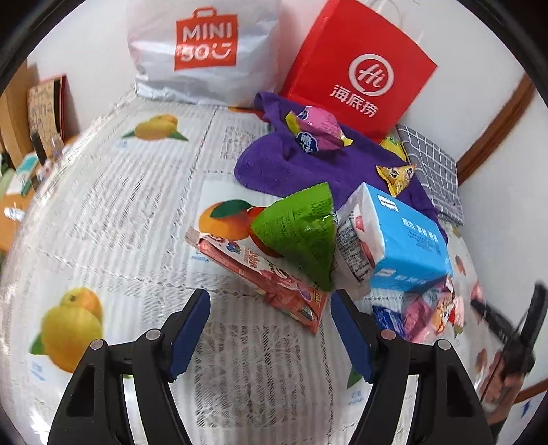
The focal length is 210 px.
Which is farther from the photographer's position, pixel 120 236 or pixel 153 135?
pixel 153 135

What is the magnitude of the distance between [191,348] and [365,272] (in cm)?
12.2

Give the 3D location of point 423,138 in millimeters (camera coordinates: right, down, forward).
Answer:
(423, -274, 416)

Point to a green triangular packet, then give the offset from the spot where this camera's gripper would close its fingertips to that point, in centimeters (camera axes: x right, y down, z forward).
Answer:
(301, 233), offset (2.3, -3.8, 1.9)

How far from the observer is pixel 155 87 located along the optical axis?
229mm

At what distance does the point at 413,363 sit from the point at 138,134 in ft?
1.010

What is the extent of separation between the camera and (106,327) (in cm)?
9.9

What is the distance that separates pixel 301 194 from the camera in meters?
0.146

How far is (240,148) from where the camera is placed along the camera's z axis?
234mm

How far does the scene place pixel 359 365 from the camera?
6.9cm

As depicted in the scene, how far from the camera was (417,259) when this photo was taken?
0.530ft

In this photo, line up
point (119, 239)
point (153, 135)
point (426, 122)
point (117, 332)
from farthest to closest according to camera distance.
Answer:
point (426, 122) > point (153, 135) > point (119, 239) > point (117, 332)

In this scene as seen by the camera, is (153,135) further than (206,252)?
Yes

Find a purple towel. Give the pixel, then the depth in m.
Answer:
[308, 161], 0.271 m

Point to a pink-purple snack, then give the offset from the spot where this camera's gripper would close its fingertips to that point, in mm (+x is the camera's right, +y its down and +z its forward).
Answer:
(319, 128), offset (64, -177, 114)

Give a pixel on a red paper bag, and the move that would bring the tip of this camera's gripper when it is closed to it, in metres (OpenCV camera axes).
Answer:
(360, 72), offset (0.151, -0.311, 0.116)

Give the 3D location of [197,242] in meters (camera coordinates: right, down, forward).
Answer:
(-0.042, 0.003, 0.117)

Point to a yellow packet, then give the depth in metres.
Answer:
(396,175), 0.318 metres

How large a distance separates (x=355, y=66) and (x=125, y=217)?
383mm

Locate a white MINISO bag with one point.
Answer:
(202,51)

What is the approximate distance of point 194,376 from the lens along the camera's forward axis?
0.106 meters

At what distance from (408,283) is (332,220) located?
13.5cm

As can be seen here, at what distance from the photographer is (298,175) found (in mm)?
197
